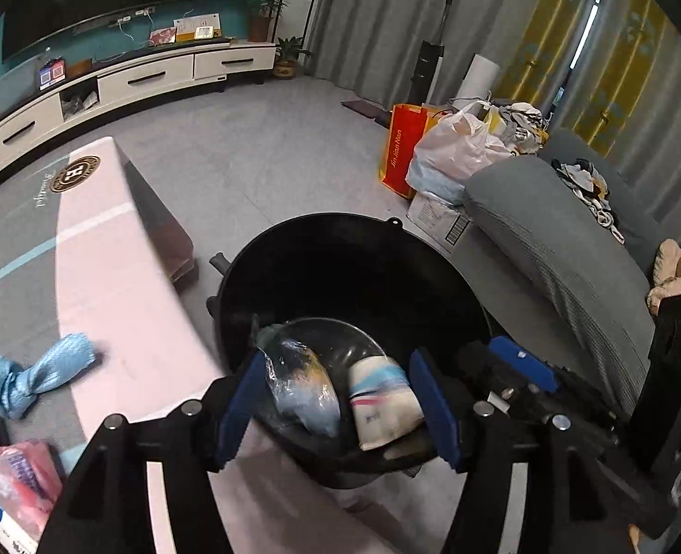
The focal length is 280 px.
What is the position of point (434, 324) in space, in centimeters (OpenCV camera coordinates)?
(10.0, 5.0, 28.8)

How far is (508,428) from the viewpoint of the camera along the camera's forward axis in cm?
6.6

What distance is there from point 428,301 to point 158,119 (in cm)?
164.0

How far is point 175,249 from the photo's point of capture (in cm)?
53.5

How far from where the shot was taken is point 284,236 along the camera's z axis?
0.795ft

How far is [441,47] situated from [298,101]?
3.121ft

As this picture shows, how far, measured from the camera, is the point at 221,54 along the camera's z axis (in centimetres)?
125.0

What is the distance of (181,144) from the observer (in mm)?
1021

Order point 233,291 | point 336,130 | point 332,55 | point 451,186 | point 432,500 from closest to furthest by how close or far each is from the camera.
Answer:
point 233,291 < point 432,500 < point 451,186 < point 336,130 < point 332,55

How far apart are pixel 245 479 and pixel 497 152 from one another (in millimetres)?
985

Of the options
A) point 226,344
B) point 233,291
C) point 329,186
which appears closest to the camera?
point 226,344

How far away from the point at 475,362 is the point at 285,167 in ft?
3.498

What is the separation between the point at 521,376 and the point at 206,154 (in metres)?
1.231

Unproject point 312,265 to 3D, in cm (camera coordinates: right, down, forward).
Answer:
(-2.8, -1.2, 29.1)

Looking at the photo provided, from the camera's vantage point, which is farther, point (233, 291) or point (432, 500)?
point (432, 500)

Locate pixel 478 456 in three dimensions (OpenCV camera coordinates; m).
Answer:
(0.036, 0.047, 0.057)

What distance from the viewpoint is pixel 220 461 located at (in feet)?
0.203

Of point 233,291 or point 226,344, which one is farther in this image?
point 233,291

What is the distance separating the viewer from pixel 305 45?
1830 mm

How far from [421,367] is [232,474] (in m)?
0.123

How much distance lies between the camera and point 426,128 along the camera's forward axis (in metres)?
0.882

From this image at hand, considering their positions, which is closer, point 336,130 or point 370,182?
point 370,182

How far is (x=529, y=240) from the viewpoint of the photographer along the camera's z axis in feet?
1.552
